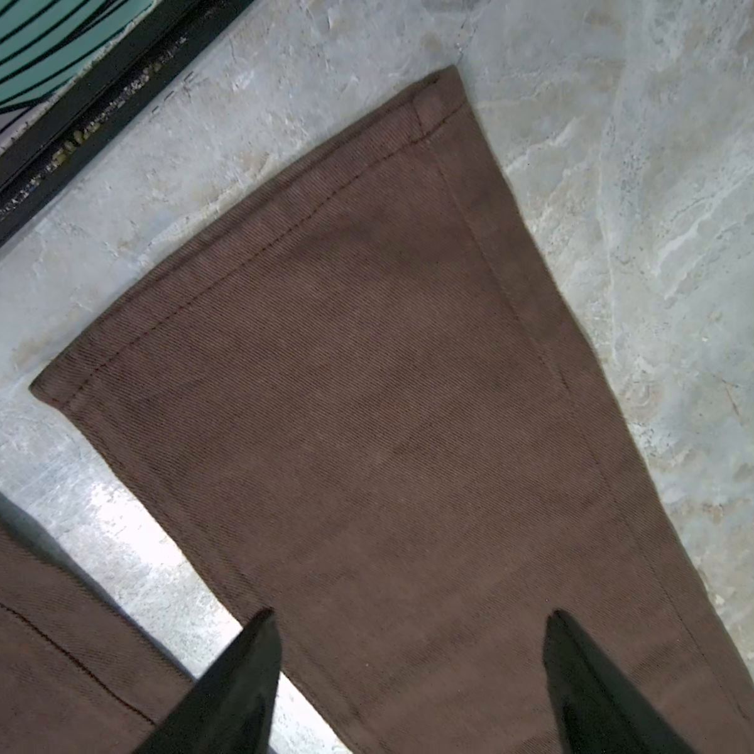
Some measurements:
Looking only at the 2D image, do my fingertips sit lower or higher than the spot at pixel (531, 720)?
The fingertips are higher in the 2D image.
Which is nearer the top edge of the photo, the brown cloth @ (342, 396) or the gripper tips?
The brown cloth @ (342, 396) is closer to the top edge than the gripper tips.
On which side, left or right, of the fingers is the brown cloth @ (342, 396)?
My answer: left.
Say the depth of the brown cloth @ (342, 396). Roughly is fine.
I'd say 21 cm.
